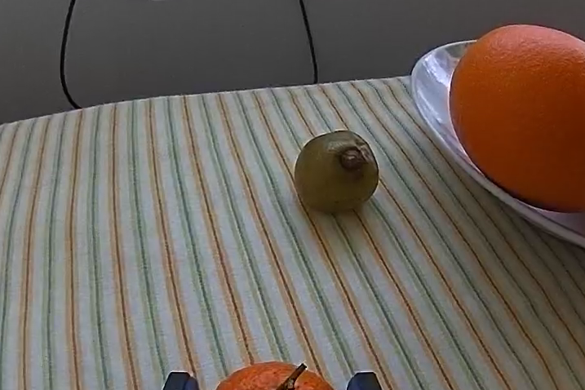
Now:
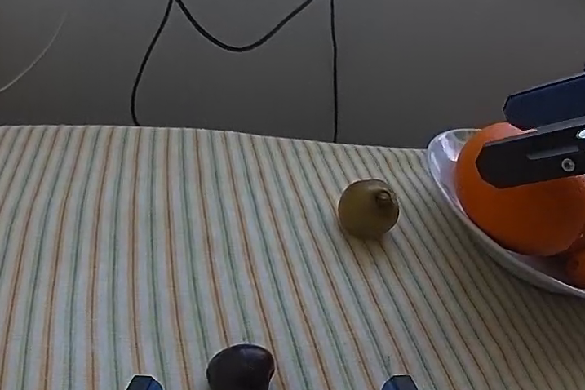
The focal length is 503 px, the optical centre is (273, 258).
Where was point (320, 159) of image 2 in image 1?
[274, 111]
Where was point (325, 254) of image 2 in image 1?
[279, 247]
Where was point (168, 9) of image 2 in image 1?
out of view
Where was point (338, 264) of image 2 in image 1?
[297, 259]
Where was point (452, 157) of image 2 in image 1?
[445, 83]
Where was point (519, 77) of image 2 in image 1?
out of view
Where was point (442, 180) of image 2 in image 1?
[436, 118]
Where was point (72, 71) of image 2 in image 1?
[0, 62]
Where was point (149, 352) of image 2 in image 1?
out of view
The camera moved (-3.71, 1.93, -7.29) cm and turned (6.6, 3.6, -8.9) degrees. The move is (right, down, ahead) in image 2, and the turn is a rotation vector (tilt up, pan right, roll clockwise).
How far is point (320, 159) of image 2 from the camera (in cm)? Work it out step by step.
Match in image 1: (274, 111)
Lens distortion: small
Without the rotation = (274, 111) rotated by (-6.6, -3.6, 8.9) degrees = (261, 171)
Disparity in x = 261 - 320 = -59 px
Pixels from centre = 261 - 273 = -12 px
Depth = (focal length * move right - pixels from centre * move ahead) / disparity = (503 * (-3.71) - (-12) * (-7.29)) / (-59) = (-1866.13 - 87.48) / (-59) = -1953.61 / (-59) = 33.1 cm
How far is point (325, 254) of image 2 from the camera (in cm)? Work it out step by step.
Match in image 1: (279, 247)
Lens distortion: small
Without the rotation = (279, 247) rotated by (-6.6, -3.6, 8.9) degrees = (245, 303)
Disparity in x = 245 - 325 = -80 px
Pixels from centre = 245 - 273 = -28 px
Depth = (focal length * move right - pixels from centre * move ahead) / disparity = (503 * (-3.71) - (-28) * (-7.29)) / (-80) = (-1866.13 - 204.12) / (-80) = -2070.25 / (-80) = 25.9 cm
